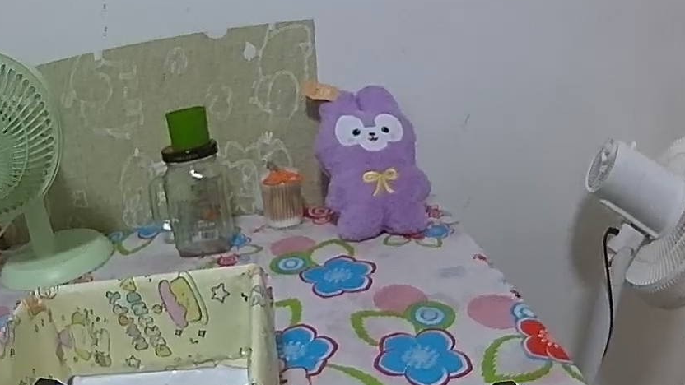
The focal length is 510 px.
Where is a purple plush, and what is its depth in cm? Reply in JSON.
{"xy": [363, 138], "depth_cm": 64.5}
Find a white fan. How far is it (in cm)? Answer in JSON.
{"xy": [683, 205], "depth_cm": 56.9}
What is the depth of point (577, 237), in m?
0.813
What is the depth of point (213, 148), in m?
0.624
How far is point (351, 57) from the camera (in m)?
0.699
